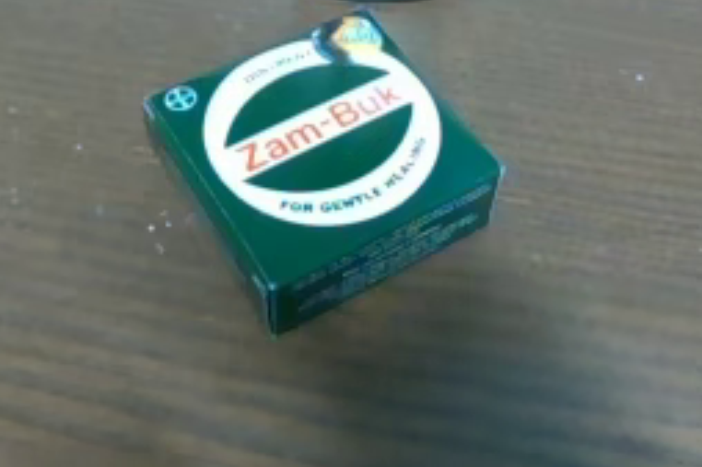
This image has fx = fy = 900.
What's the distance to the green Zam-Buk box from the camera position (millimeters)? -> 210
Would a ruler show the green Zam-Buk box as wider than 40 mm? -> Yes.
